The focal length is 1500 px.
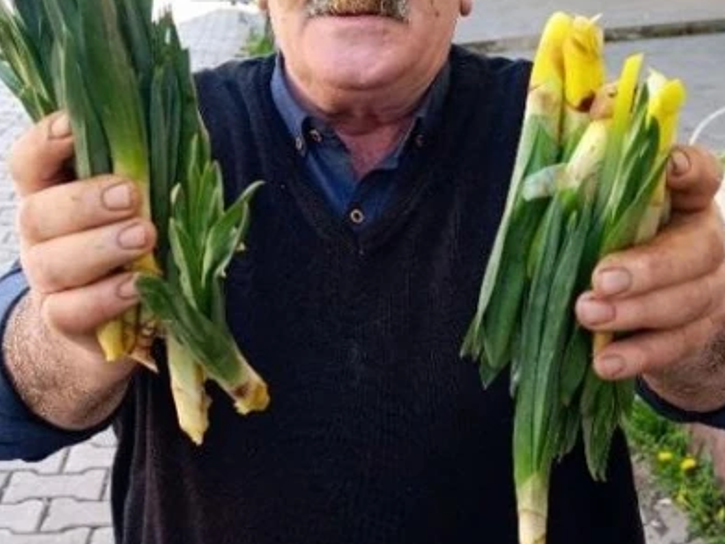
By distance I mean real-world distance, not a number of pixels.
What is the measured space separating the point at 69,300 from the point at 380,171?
651mm

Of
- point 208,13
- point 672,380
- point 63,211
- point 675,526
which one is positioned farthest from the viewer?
point 208,13

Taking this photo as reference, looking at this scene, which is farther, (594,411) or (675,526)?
(675,526)

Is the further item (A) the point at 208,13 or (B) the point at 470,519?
(A) the point at 208,13

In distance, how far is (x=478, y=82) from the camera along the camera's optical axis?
94.1 inches

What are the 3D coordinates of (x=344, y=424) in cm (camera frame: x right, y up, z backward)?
(-2, -21, -205)

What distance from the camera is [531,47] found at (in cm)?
1133

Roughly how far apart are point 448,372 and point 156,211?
50 centimetres

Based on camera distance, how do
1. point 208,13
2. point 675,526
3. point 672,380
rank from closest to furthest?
point 672,380 < point 675,526 < point 208,13

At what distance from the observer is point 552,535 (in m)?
2.12

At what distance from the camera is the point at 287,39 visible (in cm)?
229

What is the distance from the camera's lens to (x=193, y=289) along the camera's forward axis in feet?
5.82

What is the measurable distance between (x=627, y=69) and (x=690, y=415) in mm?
650

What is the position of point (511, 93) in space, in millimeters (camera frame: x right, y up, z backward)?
(231, 276, -2360)

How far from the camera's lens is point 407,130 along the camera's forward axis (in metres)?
2.30

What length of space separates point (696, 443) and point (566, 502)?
8.15 ft

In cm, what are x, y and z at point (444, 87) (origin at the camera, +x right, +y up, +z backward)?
(13, 28, -233)

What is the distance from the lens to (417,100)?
2.32 meters

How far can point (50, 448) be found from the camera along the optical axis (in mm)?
2178

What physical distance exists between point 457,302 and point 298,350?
0.23m

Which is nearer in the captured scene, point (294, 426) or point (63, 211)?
point (63, 211)

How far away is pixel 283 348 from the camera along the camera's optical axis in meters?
2.08

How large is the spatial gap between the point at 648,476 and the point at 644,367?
9.51 ft
